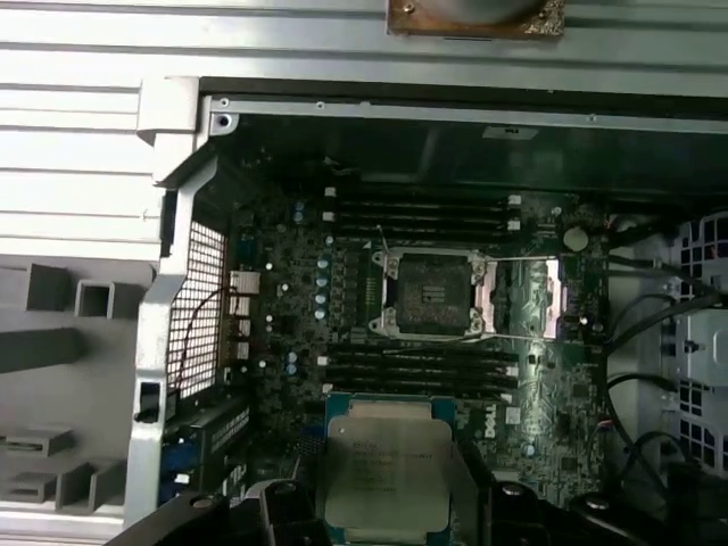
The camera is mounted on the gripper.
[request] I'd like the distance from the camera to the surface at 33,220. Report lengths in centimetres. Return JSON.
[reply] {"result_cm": 40.6}
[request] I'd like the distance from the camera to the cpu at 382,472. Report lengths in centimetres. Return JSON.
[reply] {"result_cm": 15.2}
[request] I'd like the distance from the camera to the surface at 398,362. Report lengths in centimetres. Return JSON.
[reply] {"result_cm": 36.5}
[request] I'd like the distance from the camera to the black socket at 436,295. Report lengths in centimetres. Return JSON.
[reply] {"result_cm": 36.8}
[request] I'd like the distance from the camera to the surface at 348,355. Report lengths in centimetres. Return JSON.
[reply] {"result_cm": 36.6}
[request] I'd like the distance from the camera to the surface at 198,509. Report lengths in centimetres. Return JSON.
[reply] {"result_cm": 9.9}
